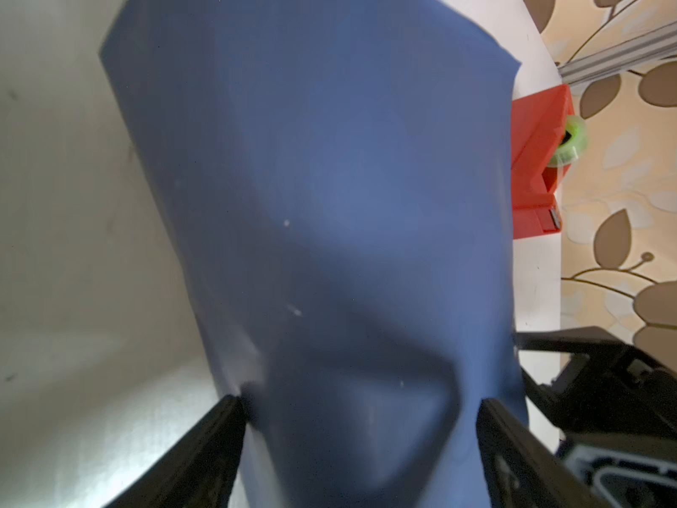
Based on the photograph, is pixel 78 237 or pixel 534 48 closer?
pixel 78 237

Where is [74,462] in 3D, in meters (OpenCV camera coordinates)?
(-0.085, 0.063, 0.100)

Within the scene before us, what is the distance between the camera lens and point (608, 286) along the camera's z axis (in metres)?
0.518

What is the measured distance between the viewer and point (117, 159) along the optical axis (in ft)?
0.342

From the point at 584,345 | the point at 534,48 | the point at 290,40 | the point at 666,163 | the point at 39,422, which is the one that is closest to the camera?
the point at 290,40

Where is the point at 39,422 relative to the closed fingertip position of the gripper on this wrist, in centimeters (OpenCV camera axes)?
(-9.8, -0.3, 0.1)

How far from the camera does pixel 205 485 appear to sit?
79 mm

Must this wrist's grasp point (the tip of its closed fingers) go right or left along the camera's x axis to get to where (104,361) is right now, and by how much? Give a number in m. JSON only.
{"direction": "left", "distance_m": 0.087}

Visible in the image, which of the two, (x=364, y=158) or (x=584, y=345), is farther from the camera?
(x=584, y=345)

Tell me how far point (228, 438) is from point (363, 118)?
9.1cm

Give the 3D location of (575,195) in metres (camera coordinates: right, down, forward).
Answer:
(0.508, -0.116, 0.560)

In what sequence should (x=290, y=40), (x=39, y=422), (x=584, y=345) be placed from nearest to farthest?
(x=290, y=40), (x=39, y=422), (x=584, y=345)

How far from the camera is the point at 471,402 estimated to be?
11.1cm

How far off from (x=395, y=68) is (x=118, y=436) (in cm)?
14.1

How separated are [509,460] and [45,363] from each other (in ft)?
0.454

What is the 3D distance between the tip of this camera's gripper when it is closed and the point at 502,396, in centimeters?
8.2

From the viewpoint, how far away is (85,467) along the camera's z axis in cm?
10.1

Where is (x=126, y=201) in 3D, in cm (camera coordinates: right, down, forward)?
(-7.4, -1.7, 10.6)

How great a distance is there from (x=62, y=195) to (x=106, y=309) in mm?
37

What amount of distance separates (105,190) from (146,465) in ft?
0.308

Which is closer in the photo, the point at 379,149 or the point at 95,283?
the point at 379,149

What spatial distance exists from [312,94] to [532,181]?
27.4 cm

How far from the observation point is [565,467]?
0.194 ft

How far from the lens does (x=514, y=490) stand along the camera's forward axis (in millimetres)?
73

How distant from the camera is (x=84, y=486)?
0.101 m

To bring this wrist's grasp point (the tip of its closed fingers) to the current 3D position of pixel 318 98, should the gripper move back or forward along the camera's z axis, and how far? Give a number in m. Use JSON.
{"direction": "back", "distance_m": 0.033}

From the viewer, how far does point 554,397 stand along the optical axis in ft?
0.570
